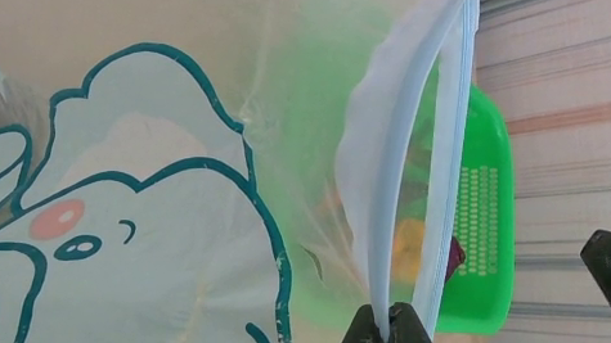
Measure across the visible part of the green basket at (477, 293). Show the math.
True span ~ 25.4 cm
Edge pixels: (471, 331), (501, 119)
Span in the image = sqrt((501 - 471)**2 + (331 - 119)**2) = 214 px
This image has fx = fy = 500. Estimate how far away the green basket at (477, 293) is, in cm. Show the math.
Depth = focal length * true span / span in the image = 500 * 25.4 / 214 = 59.3 cm
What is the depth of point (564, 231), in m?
0.775
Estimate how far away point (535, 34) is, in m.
0.852
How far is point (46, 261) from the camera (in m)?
0.280
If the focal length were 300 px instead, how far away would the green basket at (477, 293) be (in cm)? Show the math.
Depth = focal length * true span / span in the image = 300 * 25.4 / 214 = 35.6 cm
